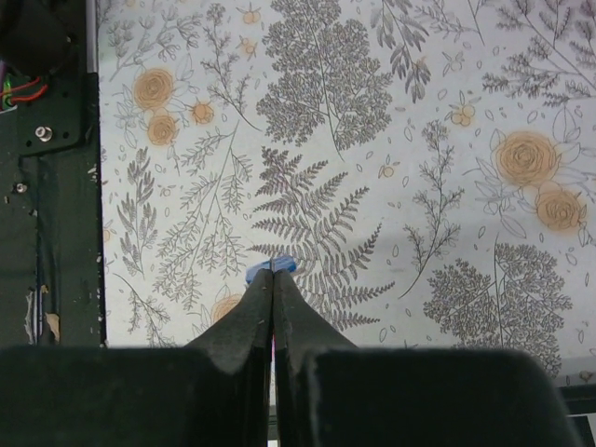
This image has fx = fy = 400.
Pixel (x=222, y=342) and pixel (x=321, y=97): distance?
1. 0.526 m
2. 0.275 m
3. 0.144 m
2
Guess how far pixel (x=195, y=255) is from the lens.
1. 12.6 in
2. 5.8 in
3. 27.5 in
1
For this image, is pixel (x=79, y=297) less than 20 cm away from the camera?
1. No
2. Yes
1
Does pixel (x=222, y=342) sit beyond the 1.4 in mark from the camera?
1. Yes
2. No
1
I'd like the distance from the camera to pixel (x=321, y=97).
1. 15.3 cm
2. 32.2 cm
2
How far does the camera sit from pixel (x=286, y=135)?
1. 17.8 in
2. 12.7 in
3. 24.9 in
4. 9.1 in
2
